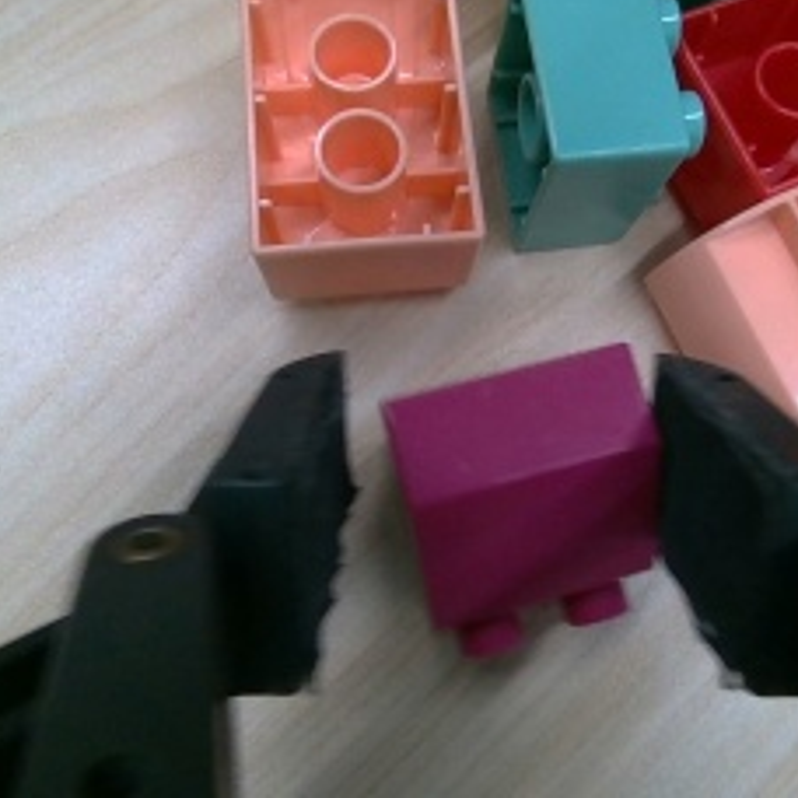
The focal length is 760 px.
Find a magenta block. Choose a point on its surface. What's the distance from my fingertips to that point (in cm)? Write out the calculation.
Where the fingertips would meet: pixel (501, 429), depth ≈ 11.4 cm
Magenta block: pixel (526, 442), depth ≈ 8.5 cm
Forward = object depth − fingertip depth = 8.5 − 11.4 = -2.9 cm
Right of the fingertips ≈ 0.0 cm
Down from the fingertips ≈ 0.0 cm
Total distance = √(forward² + right² + down²) = √((-2.9)² + 0.0² + 0.0²) = 2.9 cm
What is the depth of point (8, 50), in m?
0.13
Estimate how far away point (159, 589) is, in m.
0.06
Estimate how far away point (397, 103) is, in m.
0.12
